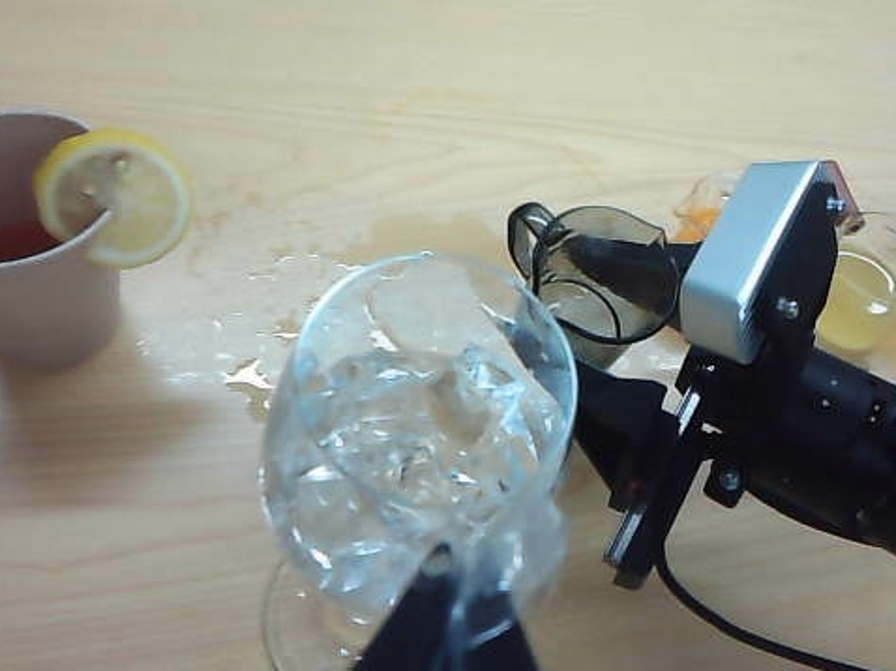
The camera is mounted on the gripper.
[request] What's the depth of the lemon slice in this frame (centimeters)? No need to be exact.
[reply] 31
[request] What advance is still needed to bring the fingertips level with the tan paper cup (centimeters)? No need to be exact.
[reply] 20
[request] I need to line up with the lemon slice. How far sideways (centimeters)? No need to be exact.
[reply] 15 left
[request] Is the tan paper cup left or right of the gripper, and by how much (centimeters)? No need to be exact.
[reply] 18 left
